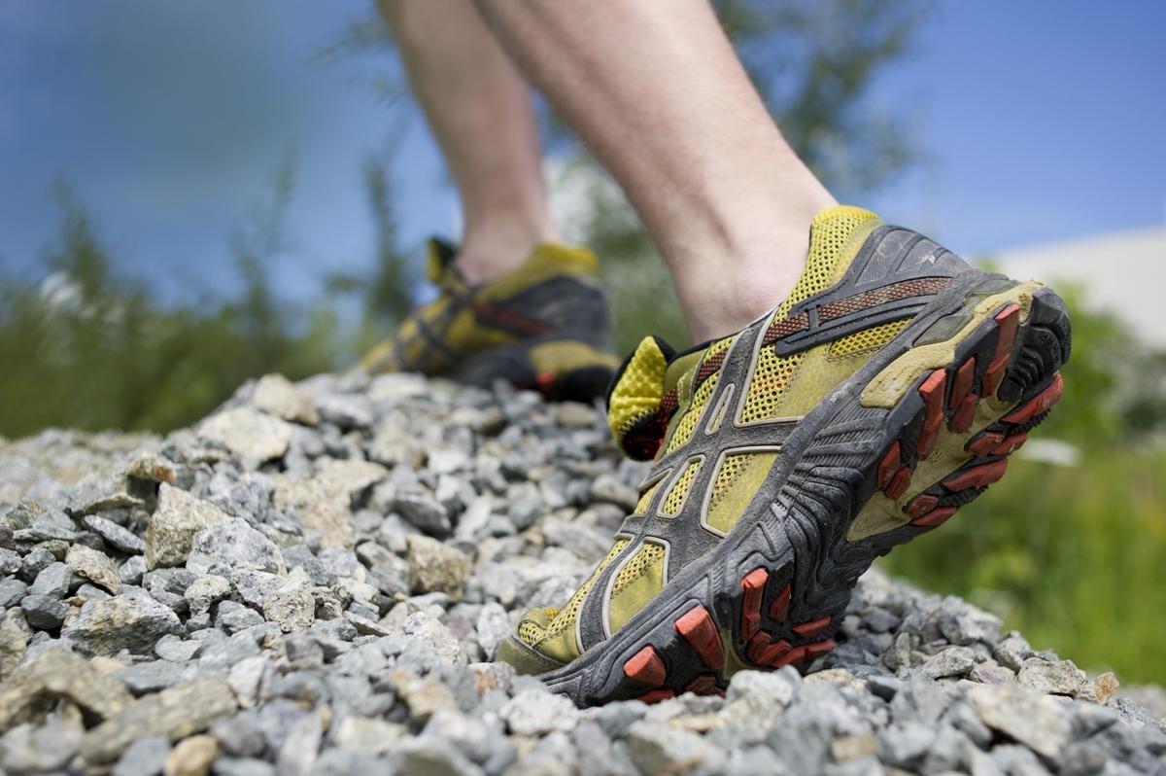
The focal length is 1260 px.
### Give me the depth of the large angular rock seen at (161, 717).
0.435 meters.

